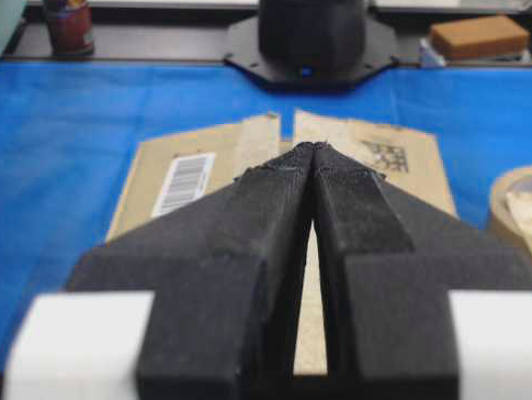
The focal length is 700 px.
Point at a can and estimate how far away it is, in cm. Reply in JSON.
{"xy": [66, 9], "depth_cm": 80.1}
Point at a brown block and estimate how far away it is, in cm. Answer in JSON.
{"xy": [479, 37], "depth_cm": 80.3}
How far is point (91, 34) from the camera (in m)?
0.84
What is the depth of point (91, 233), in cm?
54.4
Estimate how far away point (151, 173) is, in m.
0.44
